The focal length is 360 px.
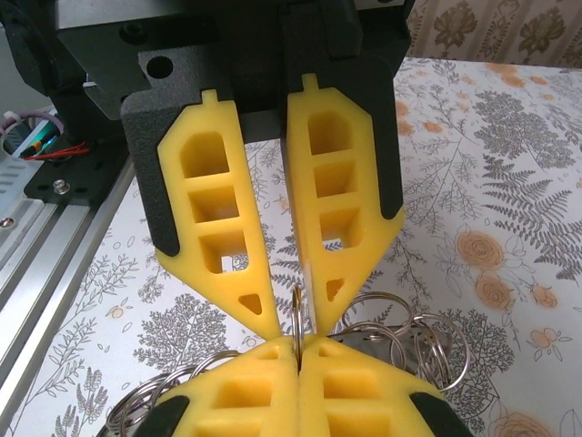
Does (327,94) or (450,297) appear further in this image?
(450,297)

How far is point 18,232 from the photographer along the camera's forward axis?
0.976 ft

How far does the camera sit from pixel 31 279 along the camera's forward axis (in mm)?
270

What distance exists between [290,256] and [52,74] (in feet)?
0.800

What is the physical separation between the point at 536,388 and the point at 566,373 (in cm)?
2.7

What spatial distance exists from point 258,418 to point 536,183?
40.3cm

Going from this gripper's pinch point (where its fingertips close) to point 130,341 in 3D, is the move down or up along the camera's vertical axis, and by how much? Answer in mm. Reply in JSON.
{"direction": "down", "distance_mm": 49}

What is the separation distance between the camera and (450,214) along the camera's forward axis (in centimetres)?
32.9

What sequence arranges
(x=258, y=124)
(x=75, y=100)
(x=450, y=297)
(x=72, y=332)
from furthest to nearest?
(x=75, y=100) > (x=450, y=297) > (x=72, y=332) > (x=258, y=124)

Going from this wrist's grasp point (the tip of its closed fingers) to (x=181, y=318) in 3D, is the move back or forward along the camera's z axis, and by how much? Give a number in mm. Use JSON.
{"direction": "forward", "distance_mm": 161}

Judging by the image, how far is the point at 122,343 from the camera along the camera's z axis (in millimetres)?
241

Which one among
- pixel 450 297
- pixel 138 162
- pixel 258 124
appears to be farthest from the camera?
pixel 450 297

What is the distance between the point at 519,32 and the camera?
57.6cm

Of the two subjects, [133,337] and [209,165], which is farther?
[133,337]

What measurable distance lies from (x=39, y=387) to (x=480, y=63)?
639 mm

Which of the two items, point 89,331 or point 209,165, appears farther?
point 89,331

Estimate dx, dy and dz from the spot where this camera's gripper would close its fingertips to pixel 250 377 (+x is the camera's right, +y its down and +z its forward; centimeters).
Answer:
(-1.0, -0.4, -2.3)

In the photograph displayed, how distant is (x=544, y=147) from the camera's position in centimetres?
40.1

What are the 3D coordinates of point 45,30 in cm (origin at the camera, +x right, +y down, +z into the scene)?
(-18.6, -14.0, 26.3)

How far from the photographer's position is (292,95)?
0.086 m

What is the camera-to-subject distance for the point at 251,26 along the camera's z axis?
88mm

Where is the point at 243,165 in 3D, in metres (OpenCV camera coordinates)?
(-0.012, -0.013, 0.085)

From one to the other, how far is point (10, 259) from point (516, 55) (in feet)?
2.486

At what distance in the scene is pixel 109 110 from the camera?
113 mm

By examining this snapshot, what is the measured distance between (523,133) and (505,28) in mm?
271

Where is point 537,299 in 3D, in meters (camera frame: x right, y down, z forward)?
(0.191, 0.064, 0.274)

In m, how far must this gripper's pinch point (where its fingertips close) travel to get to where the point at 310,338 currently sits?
0.009
